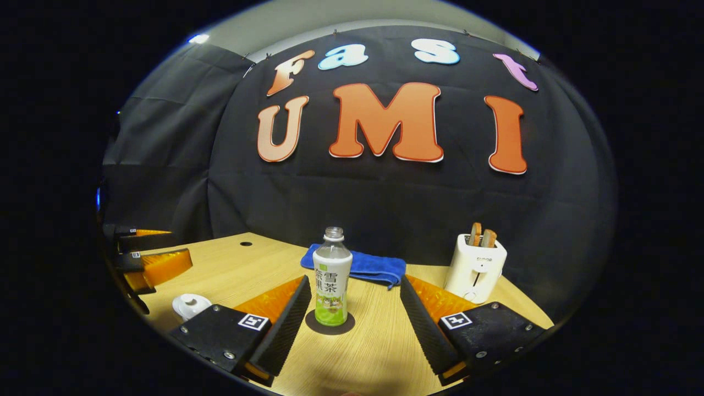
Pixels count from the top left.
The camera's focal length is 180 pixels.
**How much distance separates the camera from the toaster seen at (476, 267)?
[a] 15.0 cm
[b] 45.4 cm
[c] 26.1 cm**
[c] 26.1 cm

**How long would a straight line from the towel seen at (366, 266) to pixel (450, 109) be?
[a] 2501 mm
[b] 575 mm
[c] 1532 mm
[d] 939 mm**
[b] 575 mm

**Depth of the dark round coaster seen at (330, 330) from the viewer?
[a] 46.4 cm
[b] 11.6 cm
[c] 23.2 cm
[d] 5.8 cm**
[c] 23.2 cm

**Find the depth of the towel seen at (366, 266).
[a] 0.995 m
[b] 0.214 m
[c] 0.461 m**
[c] 0.461 m

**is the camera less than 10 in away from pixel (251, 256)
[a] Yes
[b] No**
[b] No

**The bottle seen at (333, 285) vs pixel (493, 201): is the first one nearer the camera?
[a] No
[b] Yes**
[b] Yes

